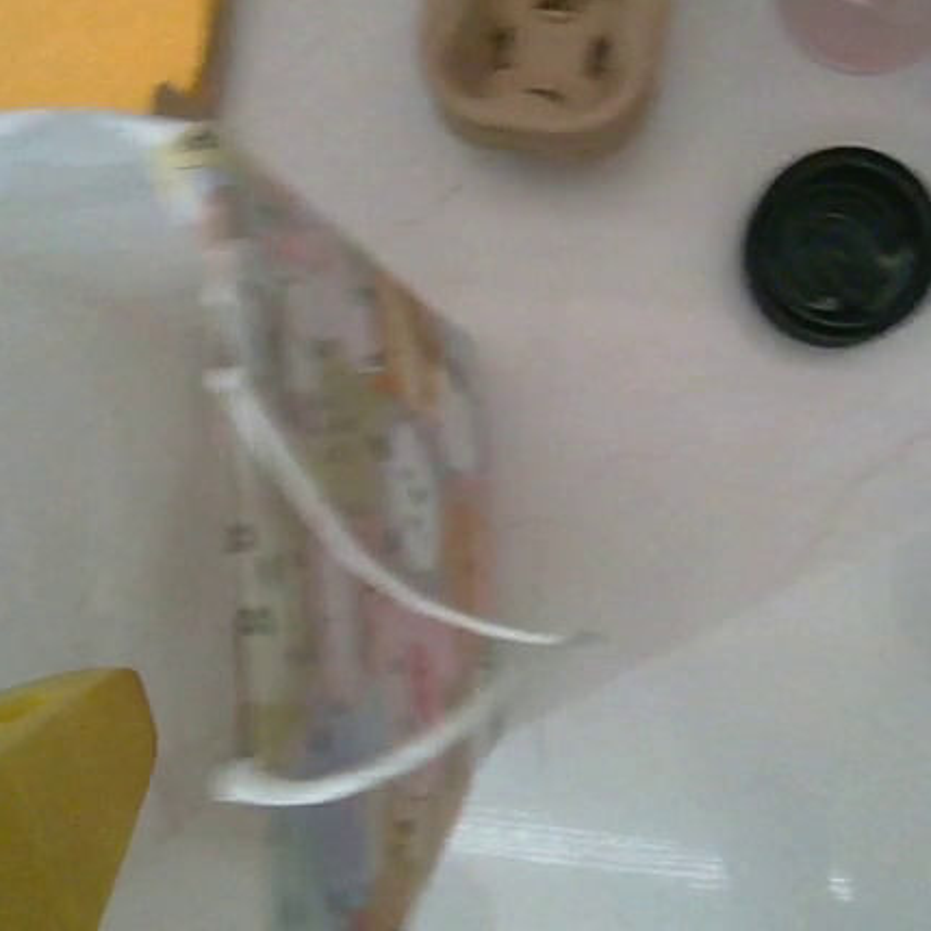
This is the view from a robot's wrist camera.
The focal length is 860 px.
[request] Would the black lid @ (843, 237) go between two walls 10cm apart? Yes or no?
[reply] Yes
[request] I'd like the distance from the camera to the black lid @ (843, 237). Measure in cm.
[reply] About 40.4cm
